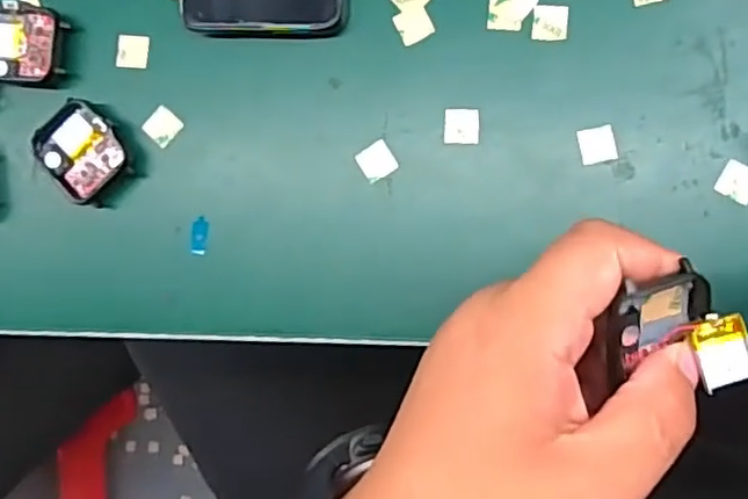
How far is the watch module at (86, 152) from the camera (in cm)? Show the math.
Endpoints: (51, 118), (113, 183)
True span ≈ 4.3 cm
Apparent span = √((113 - 51)² + (183 - 118)²) = 90 px
Focal length ≈ 700 px
Distance = focal length × true span / apparent span = 700 × 4.3 / 90 = 33.4 cm
